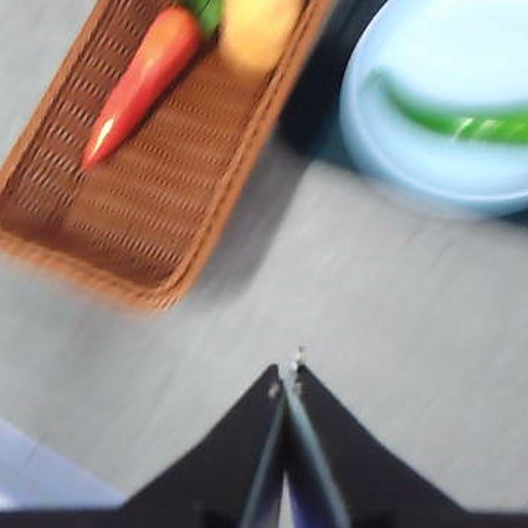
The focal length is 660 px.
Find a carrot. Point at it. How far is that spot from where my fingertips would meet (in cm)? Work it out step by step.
Where the fingertips would meet: at (286, 381), depth ≈ 13.4 cm
Carrot: at (168, 49), depth ≈ 52.6 cm
Ahead = object depth − fingertip depth = 52.6 − 13.4 = 39.2 cm
Right of the fingertips ≈ -9.4 cm
Down from the fingertips ≈ -18.8 cm
Distance = √(ahead² + right² + down²) = √(39.2² + (-9.4)² + (-18.8)²) = 44.5 cm
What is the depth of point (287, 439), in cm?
11.4
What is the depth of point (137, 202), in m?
0.53
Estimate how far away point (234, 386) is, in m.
0.47
